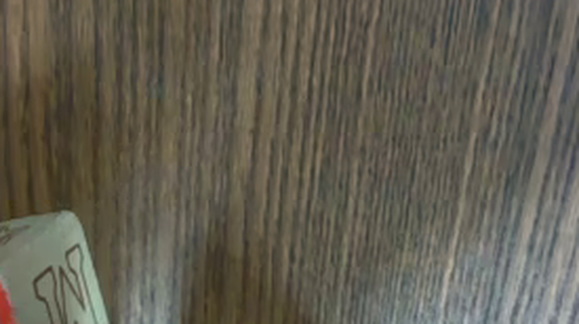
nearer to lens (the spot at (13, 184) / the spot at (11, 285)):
The spot at (11, 285)
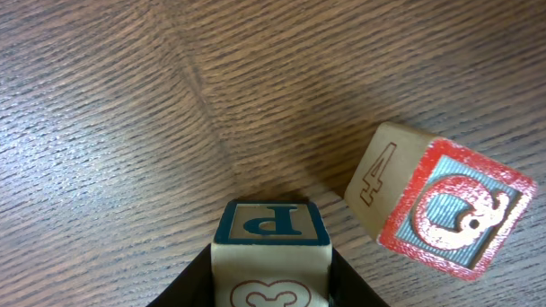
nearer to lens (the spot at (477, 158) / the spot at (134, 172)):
The spot at (477, 158)
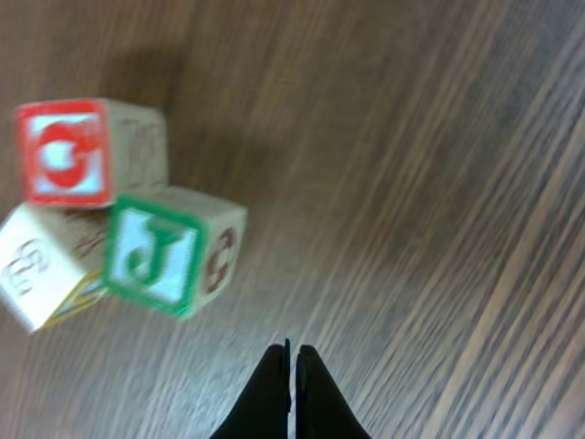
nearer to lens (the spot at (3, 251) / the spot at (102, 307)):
The spot at (3, 251)
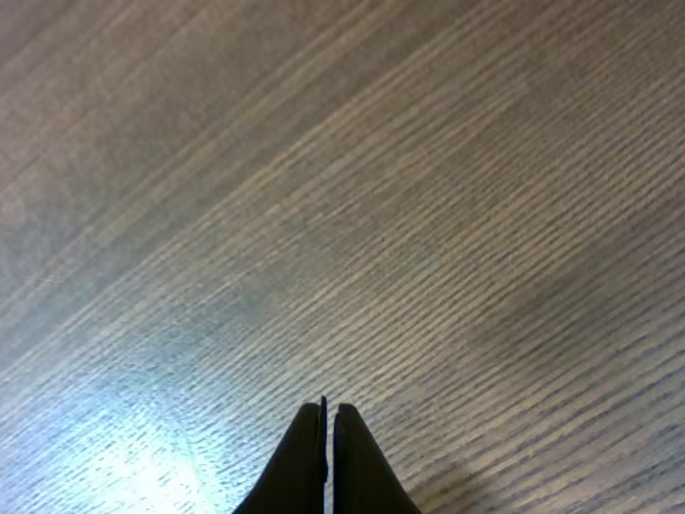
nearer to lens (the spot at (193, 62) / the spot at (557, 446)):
The spot at (557, 446)
